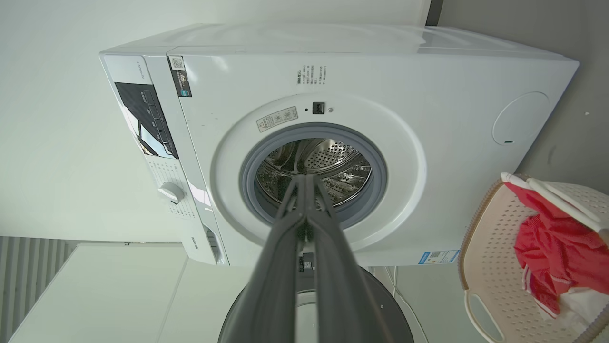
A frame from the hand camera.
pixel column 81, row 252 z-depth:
1.723 metres
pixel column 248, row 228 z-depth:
0.647 metres
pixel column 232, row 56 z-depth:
0.364 metres
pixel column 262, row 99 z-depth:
0.403 metres
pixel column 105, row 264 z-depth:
1.632 metres
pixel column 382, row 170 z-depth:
0.525 metres
